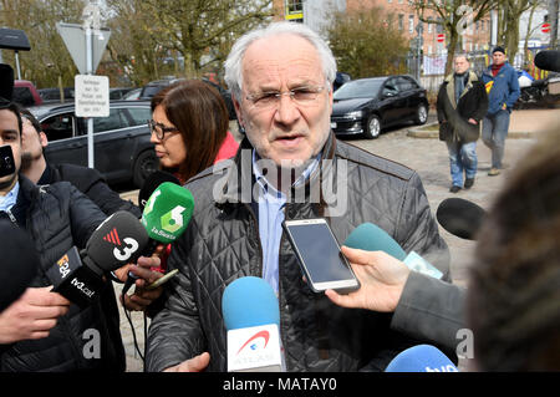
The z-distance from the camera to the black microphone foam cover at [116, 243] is 46.7 in.
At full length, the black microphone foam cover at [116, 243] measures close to 4.2 in.
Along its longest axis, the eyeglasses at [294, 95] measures 5.3 in.
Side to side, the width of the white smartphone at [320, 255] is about 2.5 in.
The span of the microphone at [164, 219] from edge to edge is 3.0 in.
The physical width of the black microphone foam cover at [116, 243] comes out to 3.0 in.
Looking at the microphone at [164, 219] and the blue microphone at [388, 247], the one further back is the microphone.
